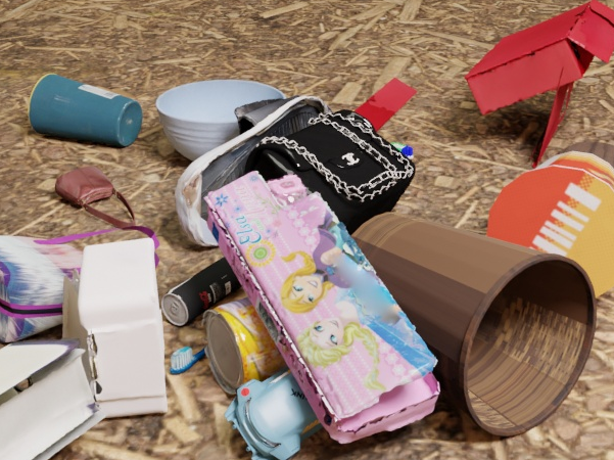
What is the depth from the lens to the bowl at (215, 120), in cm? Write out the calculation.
Edge pixels: (173, 148), (277, 88)
True span across the line of sight ≈ 14.1 cm
Span in the image = √((277 − 173)² + (148 − 88)²) = 120 px
Focal length ≈ 940 px
Distance from the camera = focal length × true span ÷ span in the image = 940 × 14.1 ÷ 120 = 110.5 cm
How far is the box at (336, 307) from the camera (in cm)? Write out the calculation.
Edge pixels: (252, 172), (399, 428)
True span across the line of sight ≈ 21.2 cm
Span in the image = √((399 − 252)² + (428 − 172)²) = 295 px
Distance from the camera = focal length × true span ÷ span in the image = 940 × 21.2 ÷ 295 = 67.6 cm
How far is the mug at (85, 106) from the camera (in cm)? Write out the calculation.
Edge pixels: (30, 99), (140, 131)
True span across the line of sight ≈ 14.1 cm
Span in the image = √((140 − 30)² + (131 − 99)²) = 115 px
Distance from the camera = focal length × true span ÷ span in the image = 940 × 14.1 ÷ 115 = 115.3 cm
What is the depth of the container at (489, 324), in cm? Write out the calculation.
Edge pixels: (388, 212), (520, 434)
True span across the line of sight ≈ 19.6 cm
Span in the image = √((520 − 388)² + (434 − 212)²) = 258 px
Distance from the camera = focal length × true span ÷ span in the image = 940 × 19.6 ÷ 258 = 71.4 cm
